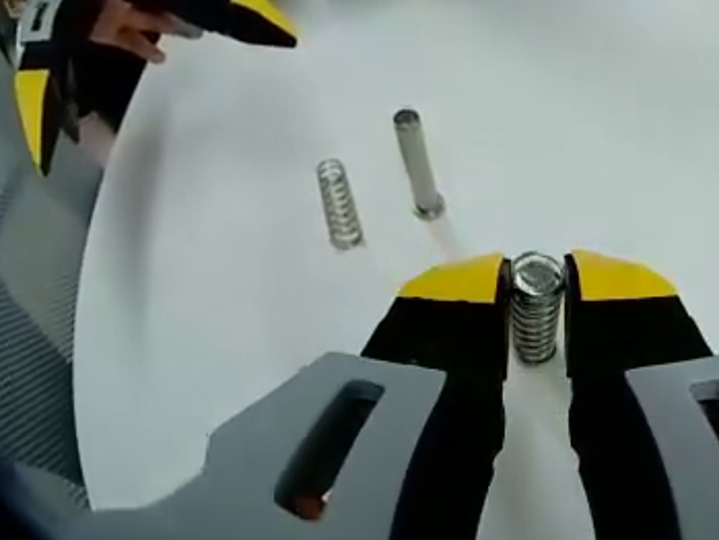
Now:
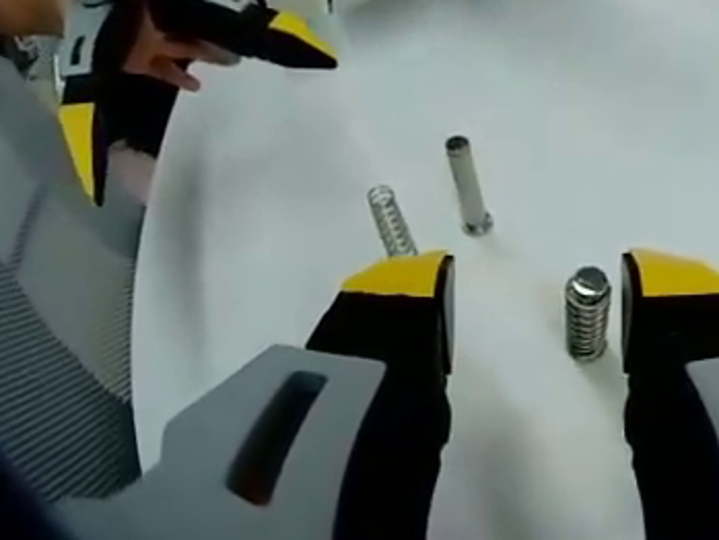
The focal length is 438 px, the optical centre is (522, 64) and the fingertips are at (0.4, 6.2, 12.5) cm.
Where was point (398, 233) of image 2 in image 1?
[344, 212]
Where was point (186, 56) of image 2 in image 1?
[152, 28]
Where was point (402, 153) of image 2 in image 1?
[359, 125]
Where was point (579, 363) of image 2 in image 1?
[529, 365]
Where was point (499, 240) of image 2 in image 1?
[451, 225]
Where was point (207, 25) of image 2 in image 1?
out of view
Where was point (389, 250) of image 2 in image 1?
[331, 229]
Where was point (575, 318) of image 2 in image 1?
[519, 317]
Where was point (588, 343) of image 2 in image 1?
[538, 345]
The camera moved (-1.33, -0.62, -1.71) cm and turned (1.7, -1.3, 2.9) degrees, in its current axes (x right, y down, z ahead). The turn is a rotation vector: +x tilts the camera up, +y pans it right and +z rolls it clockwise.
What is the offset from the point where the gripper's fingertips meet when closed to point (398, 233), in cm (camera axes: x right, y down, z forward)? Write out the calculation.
In image 1: (344, 212)
Lens distortion: too large to triangulate
Depth by eye ≈ 20.9 cm
Right of the camera ≈ -6.4 cm
Down from the camera ≈ 8.8 cm
From the fingertips = (right, down, depth) − fingertips = (-6.4, 8.8, 20.9) − (0.4, 6.2, 12.5) = (-6.8, 2.6, 8.4) cm
If I closed now, would that point be between the fingertips? no
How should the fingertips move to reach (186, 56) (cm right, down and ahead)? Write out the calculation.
In image 1: (152, 28)
Lens distortion: too large to triangulate
Depth by eye ≈ 22.3 cm
Right of the camera ≈ -21.8 cm
Down from the camera ≈ -0.5 cm
From the fingertips = (right, down, depth) − fingertips = (-21.8, -0.5, 22.3) − (0.4, 6.2, 12.5) = (-22.2, -6.7, 9.8) cm
If I closed now, would that point be between the fingertips? no
